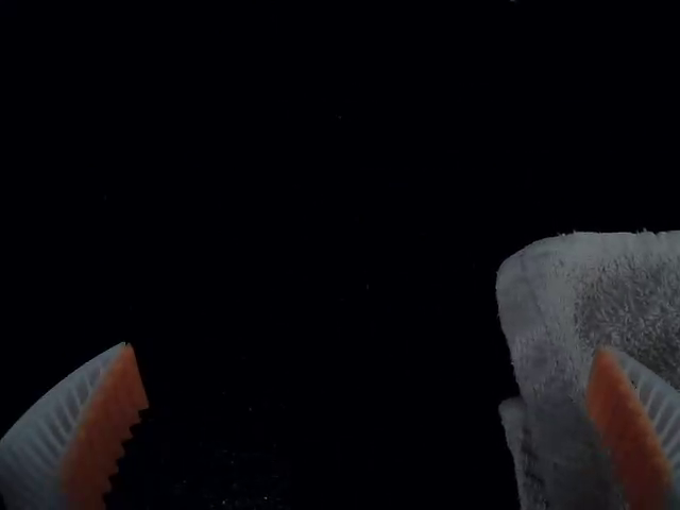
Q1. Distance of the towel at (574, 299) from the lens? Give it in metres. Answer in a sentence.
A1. The towel at (574, 299) is at a depth of 0.14 m.

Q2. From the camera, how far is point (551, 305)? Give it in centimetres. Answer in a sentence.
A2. In this image, the depth of point (551, 305) is roughly 14 cm.

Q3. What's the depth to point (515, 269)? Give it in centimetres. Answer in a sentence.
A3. The distance between the lens and point (515, 269) is 15 cm.

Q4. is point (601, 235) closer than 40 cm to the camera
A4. Yes.

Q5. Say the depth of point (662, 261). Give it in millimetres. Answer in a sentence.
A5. The range from the camera to point (662, 261) is 152 mm.

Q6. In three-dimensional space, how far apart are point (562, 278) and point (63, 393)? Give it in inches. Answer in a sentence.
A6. The Euclidean distance from point (562, 278) to point (63, 393) measures 5 in.

